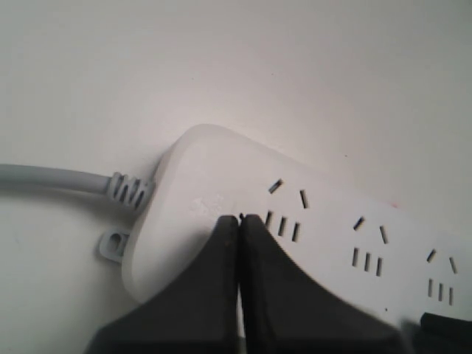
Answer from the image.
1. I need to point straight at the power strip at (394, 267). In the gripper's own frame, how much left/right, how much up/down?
6.8 centimetres right and 2.9 centimetres down.
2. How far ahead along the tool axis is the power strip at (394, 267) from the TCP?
3.3 centimetres forward.
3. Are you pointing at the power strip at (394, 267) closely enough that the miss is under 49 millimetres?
nope
